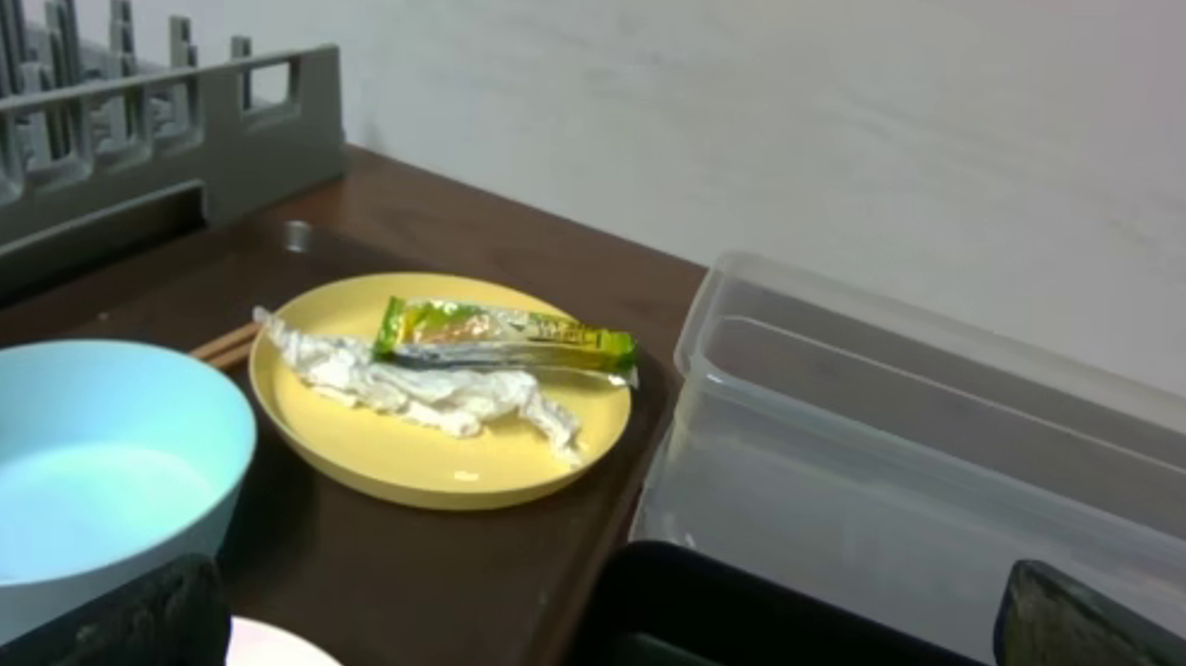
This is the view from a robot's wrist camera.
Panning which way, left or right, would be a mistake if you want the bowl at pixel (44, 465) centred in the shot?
Right
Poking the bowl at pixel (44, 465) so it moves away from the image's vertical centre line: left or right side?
Right
